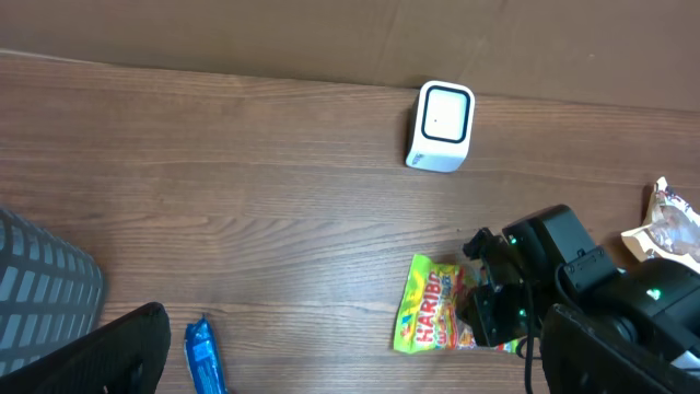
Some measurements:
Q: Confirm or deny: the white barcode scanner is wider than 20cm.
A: no
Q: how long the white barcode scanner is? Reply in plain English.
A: Lengthwise, the white barcode scanner comes in at around 13.8cm.
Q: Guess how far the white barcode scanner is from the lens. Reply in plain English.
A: The white barcode scanner is at a depth of 55.1cm.
